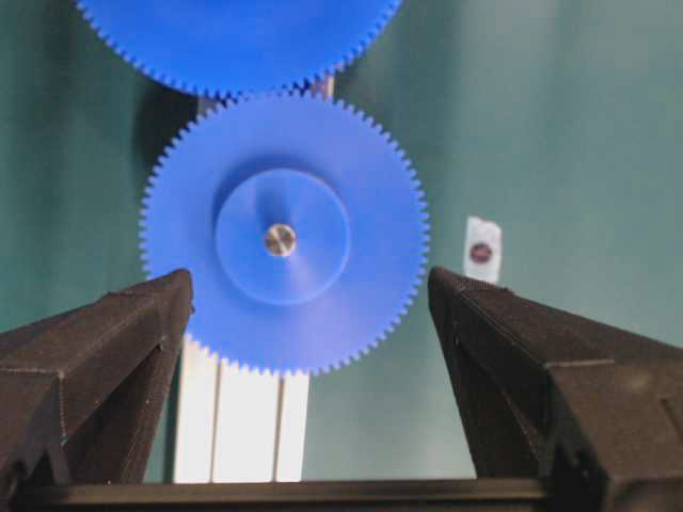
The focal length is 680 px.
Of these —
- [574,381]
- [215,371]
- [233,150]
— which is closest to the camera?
[574,381]

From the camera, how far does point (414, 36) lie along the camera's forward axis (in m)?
0.33

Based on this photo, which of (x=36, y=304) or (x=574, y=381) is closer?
(x=574, y=381)

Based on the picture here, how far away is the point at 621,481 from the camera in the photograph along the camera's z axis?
79mm

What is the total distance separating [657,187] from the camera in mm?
338

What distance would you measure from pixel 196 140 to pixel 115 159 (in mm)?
74

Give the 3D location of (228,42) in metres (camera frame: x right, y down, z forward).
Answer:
(-0.044, -0.092, 0.298)

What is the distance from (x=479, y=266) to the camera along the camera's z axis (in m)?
0.34

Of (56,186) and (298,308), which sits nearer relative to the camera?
(298,308)

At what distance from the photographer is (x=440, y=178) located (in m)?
0.34

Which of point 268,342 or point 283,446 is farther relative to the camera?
point 283,446

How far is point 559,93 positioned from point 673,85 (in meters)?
0.06

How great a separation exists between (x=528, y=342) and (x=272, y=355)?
0.19 m

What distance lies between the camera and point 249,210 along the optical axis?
10.74 inches

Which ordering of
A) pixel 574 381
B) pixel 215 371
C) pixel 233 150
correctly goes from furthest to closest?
pixel 215 371, pixel 233 150, pixel 574 381

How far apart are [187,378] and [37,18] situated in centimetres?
18.8

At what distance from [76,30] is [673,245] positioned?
31.4 centimetres

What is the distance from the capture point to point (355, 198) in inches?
11.02

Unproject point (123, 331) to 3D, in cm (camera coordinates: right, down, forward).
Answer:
(-3.6, 1.4, 12.0)

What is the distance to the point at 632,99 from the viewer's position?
33.4cm

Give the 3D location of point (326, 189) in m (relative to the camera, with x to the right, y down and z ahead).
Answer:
(-0.001, -0.025, 0.273)

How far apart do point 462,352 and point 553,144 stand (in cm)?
22.3

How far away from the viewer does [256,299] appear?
0.28m
